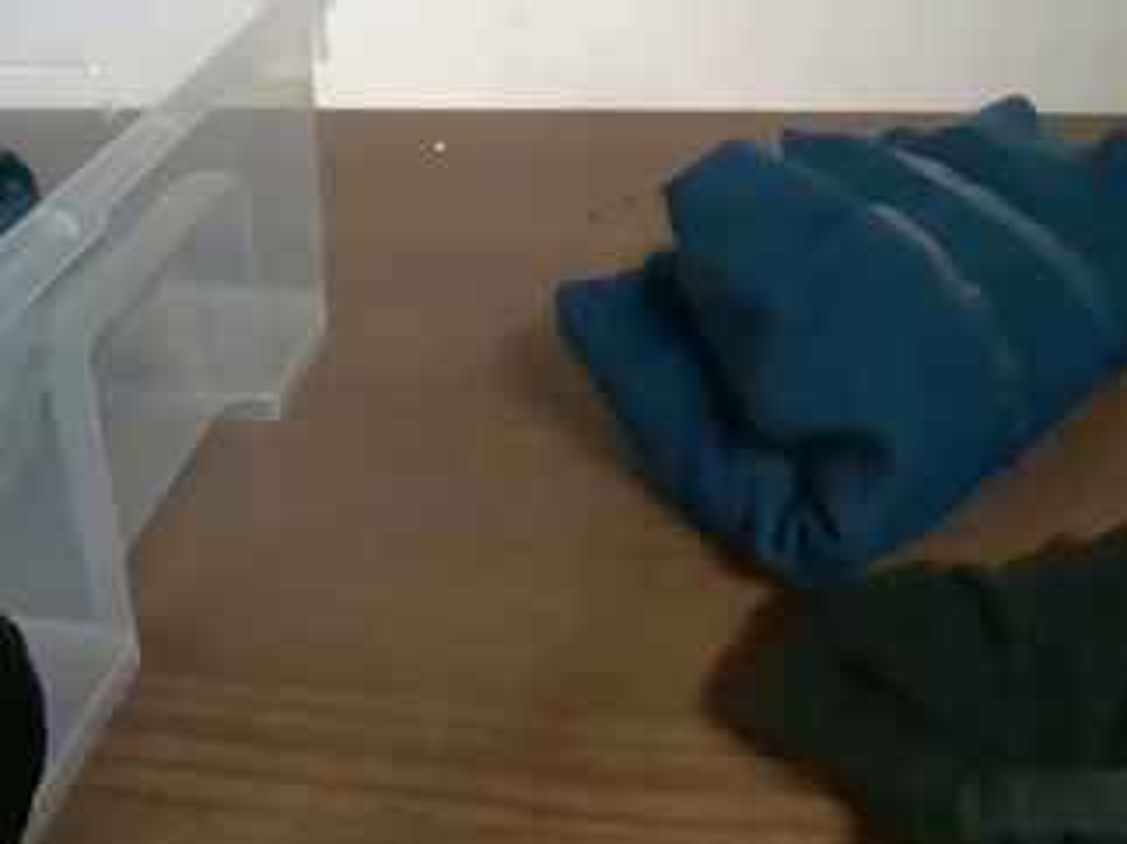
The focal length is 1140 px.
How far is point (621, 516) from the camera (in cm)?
34.8
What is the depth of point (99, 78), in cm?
41.7
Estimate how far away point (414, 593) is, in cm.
32.3
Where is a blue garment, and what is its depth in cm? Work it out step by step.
Pixel: (911, 281)
Opposite edges: (762, 149), (1010, 457)
Size in pixels = √((1010 - 762)² + (457 - 149)²) = 395 px
True size ≈ 11.3 cm
Distance from the camera = focal length × true size / size in pixels = 1140 × 11.3 / 395 = 32.6 cm
